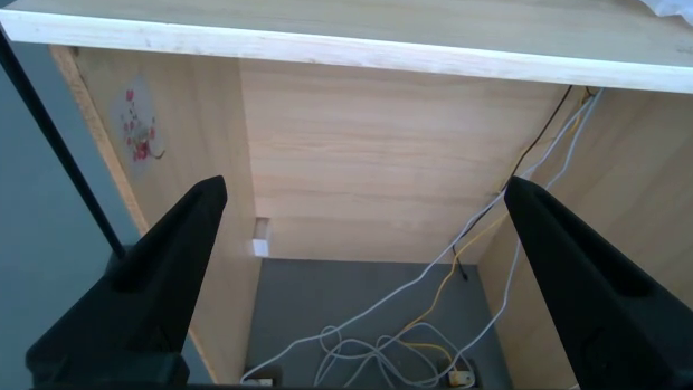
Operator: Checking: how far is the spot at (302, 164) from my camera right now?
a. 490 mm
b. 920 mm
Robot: b.
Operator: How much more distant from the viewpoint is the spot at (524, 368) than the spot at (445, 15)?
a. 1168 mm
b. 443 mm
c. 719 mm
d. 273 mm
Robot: c.
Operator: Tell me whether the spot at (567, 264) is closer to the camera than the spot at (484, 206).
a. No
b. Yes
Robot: b.
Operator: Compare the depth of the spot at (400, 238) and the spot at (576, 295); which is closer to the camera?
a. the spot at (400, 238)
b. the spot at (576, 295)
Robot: b.
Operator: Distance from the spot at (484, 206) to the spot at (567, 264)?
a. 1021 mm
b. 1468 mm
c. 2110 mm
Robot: a.
